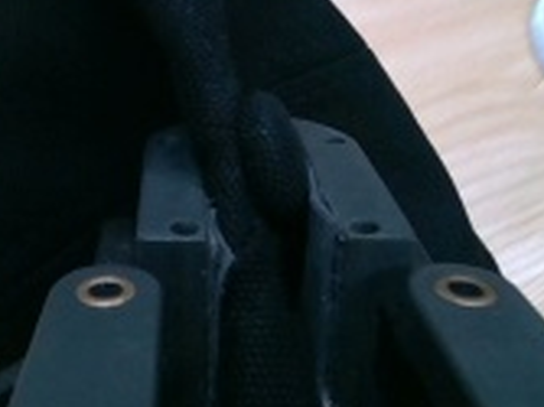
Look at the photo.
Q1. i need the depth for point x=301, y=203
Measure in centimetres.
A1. Roughly 9.4 cm.

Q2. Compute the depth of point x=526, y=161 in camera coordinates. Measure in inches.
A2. Roughly 12.2 in.

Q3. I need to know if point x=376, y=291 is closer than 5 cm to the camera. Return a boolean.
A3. False

